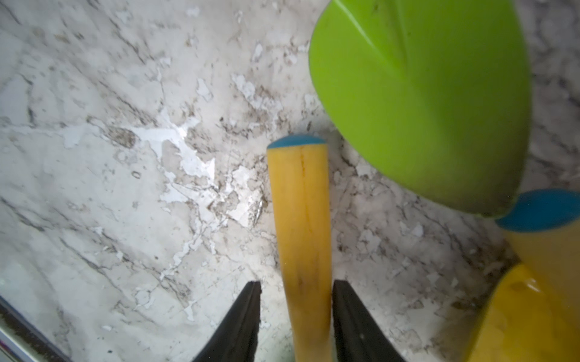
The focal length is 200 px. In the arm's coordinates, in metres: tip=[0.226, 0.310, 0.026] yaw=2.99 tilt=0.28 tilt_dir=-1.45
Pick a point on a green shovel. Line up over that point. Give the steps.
Green shovel: pixel (420, 69)
Going straight down, the gripper lands at: (292, 295)
Offset right in the picture ≈ 0.050 m
Offset up in the picture ≈ 0.094 m
Picture right, in the arm's axes = (cos(yaw), sin(yaw)) = (cos(2.99), sin(2.99)) = (-0.989, 0.151)
Picture up, in the arm's axes = (-sin(yaw), cos(yaw)) = (-0.151, -0.989)
Move = offset right * picture right + offset up * picture up = 0.050 * (-0.989, 0.151) + 0.094 * (-0.151, -0.989) = (-0.064, -0.085) m
Target = tip + move = (0.226, 0.310) + (-0.064, -0.085) = (0.162, 0.225) m
Length of the move = sqrt((-0.064)^2 + (-0.085)^2) = 0.106 m
Lined up to begin with (within 0.02 m)? 0.106 >= 0.02, so no
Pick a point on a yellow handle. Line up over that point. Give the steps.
Yellow handle: pixel (307, 281)
Going straight down, the gripper lands at: (292, 295)
Offset right in the picture ≈ 0.006 m
Offset up in the picture ≈ 0.016 m
Picture right, in the arm's axes = (cos(yaw), sin(yaw)) = (cos(2.99), sin(2.99)) = (-0.989, 0.151)
Picture up, in the arm's axes = (-sin(yaw), cos(yaw)) = (-0.151, -0.989)
Move = offset right * picture right + offset up * picture up = 0.006 * (-0.989, 0.151) + 0.016 * (-0.151, -0.989) = (-0.008, -0.015) m
Target = tip + move = (0.226, 0.310) + (-0.008, -0.015) = (0.218, 0.295) m
Length of the move = sqrt((-0.008)^2 + (-0.015)^2) = 0.017 m
Lined up to begin with (within 0.02 m)? 0.017 < 0.02, so yes
